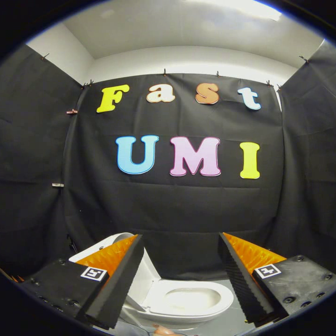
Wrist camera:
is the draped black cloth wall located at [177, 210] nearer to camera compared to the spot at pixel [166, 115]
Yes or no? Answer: yes
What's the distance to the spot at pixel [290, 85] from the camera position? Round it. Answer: Its depth is about 95 centimetres.
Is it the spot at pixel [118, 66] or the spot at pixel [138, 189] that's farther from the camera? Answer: That's the spot at pixel [118, 66].
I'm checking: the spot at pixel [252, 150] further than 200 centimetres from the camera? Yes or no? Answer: no
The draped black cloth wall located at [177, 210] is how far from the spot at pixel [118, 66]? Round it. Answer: ~203 centimetres
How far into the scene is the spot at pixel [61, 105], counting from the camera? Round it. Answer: The depth is 108 centimetres.
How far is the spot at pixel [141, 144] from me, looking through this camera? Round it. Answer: Close to 110 centimetres.
